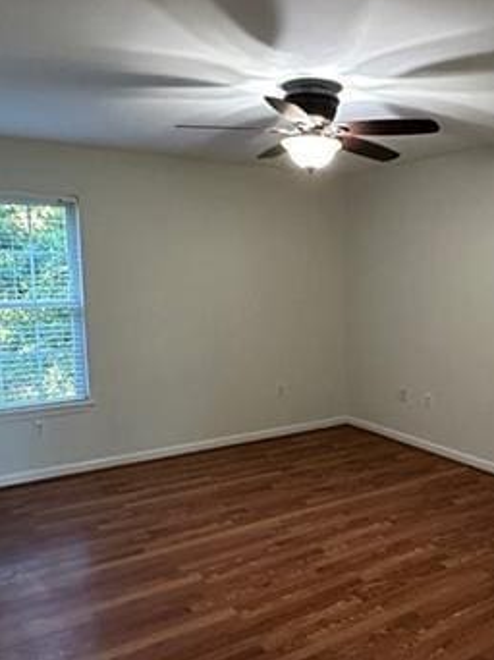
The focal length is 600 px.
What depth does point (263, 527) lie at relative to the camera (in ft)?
11.7

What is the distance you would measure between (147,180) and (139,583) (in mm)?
2958

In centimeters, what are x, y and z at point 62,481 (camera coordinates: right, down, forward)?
(-128, 111, 456)

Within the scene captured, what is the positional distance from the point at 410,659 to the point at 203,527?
1656 mm

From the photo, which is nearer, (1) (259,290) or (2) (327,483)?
(2) (327,483)

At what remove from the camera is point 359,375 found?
5570 mm

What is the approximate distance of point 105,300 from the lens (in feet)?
15.4

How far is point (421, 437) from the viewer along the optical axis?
488 centimetres

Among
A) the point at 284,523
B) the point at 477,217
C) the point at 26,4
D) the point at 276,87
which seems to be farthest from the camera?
the point at 477,217

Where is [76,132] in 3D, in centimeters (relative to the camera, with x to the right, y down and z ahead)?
(-104, -124, 410)

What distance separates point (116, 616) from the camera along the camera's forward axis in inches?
108

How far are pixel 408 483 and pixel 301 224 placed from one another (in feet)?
8.14

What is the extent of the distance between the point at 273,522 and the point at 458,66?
2.66 metres

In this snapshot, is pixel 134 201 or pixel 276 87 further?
pixel 134 201

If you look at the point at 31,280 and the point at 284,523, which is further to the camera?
the point at 31,280

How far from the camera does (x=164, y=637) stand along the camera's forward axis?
8.32 feet

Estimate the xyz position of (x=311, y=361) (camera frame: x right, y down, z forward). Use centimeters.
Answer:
(64, 31, 557)

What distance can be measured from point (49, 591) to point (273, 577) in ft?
3.51

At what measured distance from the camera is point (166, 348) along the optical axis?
496 cm

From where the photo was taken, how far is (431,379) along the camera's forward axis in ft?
15.5

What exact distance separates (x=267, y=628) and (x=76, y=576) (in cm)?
113

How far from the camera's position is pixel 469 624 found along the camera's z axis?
2.40 meters

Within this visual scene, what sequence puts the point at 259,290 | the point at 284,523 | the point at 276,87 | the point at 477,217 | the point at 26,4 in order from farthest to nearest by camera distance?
the point at 259,290, the point at 477,217, the point at 284,523, the point at 276,87, the point at 26,4
